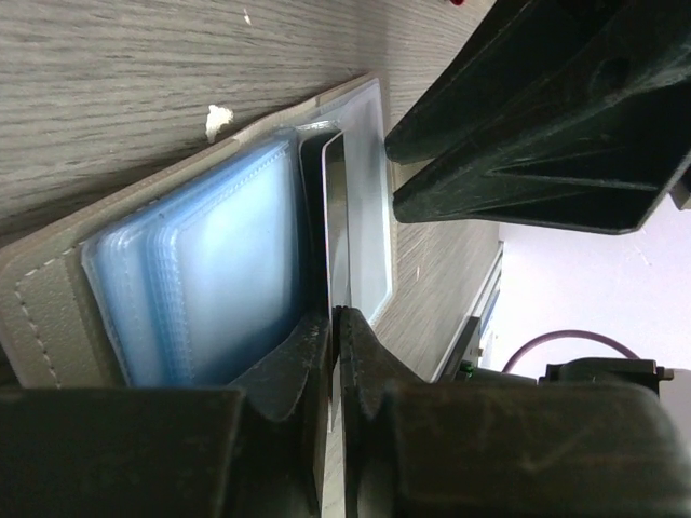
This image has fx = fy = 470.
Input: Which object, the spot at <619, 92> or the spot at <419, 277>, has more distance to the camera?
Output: The spot at <419, 277> is further.
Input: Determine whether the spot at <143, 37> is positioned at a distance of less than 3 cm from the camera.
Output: no
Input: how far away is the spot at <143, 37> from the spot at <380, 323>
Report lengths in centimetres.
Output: Just about 16.4 cm.
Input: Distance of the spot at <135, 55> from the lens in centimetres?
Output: Estimated at 8.4 cm.
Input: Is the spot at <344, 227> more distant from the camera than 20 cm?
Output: no
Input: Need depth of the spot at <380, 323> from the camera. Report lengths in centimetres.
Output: Roughly 22.2 cm from the viewpoint.
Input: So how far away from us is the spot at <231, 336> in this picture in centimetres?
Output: Depth: 10.1 cm.
